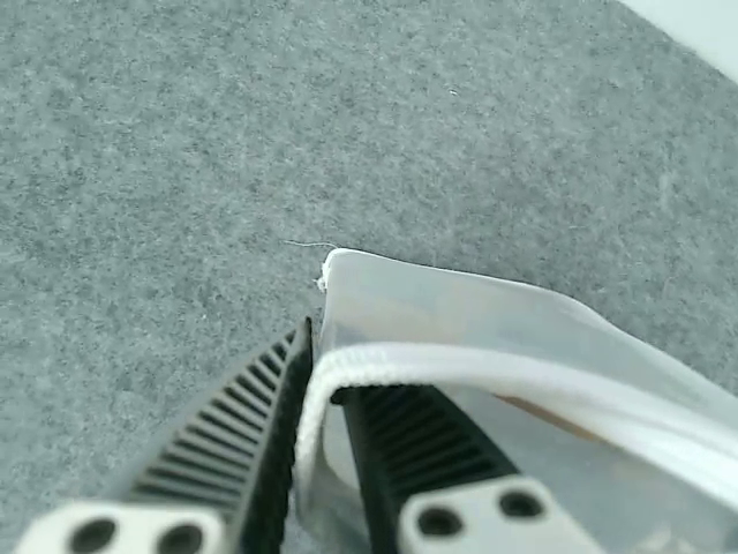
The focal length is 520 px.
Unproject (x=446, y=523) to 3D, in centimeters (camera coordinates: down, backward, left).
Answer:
(3.5, -7.7, -1.2)

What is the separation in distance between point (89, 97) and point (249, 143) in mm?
97

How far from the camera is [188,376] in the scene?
28.3cm

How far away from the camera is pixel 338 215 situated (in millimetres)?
321

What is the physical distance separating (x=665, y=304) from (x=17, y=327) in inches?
15.10

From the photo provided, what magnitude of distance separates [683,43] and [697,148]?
85mm

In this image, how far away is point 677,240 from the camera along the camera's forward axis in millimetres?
352

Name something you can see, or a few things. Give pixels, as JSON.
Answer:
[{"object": "pouch", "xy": [462, 311]}]

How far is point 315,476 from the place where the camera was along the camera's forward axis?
4.53 inches

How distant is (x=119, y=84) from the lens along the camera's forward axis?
1.039 ft

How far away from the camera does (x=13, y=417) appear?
0.857 feet

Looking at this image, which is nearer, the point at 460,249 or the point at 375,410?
the point at 375,410

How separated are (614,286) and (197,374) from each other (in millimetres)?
262

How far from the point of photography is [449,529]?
3.02 inches

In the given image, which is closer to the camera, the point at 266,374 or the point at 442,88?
the point at 266,374

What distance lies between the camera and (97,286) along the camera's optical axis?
28.5 centimetres

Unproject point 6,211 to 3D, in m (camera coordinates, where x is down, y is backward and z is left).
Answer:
(-0.039, -0.287, 0.199)

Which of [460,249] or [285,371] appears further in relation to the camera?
[460,249]
